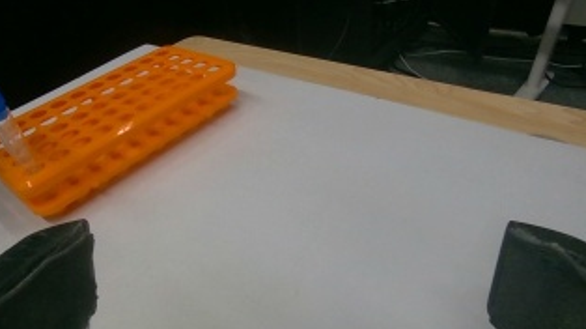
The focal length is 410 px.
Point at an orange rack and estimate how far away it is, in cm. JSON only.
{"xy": [105, 126], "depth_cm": 36.5}
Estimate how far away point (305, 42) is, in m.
1.56
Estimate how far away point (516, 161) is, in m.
0.32
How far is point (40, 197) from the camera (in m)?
0.33
